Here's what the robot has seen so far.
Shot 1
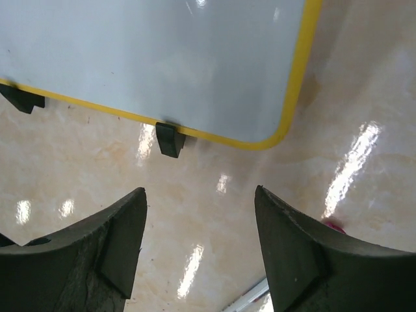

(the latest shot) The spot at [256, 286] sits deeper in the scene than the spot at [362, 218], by 4.1 cm.
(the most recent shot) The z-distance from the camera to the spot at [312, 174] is 17.4 cm.
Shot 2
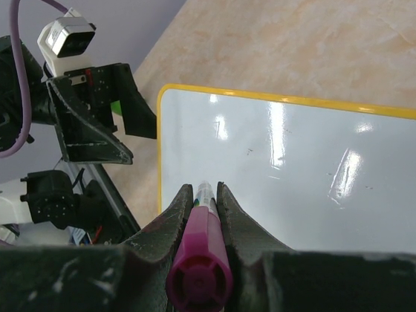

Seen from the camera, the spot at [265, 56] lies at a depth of 49.8 cm.
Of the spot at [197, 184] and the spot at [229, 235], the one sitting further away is the spot at [197, 184].
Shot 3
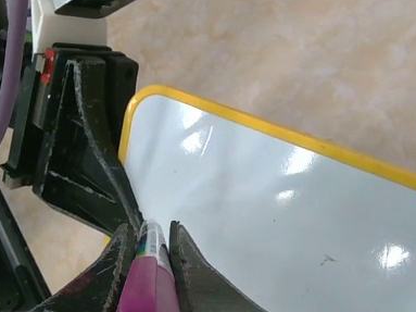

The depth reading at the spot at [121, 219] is 26.3 cm.
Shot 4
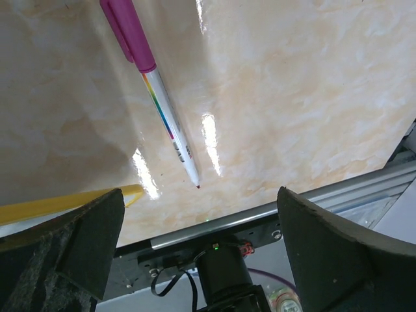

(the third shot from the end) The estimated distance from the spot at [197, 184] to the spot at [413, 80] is 28.3 cm.
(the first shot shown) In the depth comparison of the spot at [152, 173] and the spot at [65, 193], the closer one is the spot at [152, 173].
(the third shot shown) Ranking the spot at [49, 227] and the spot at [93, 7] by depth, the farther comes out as the spot at [49, 227].
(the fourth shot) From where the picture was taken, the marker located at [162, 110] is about 16.6 cm away.
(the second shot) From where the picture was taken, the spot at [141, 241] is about 8.1 cm away.
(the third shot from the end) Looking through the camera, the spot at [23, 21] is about 63.3 cm away.
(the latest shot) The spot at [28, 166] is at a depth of 18.4 cm.
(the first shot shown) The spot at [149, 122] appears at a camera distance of 17.3 cm.
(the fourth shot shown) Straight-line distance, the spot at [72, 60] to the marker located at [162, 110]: 5.8 cm.
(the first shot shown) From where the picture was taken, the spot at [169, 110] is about 15.8 cm away.
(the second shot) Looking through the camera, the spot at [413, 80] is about 33.5 cm away.
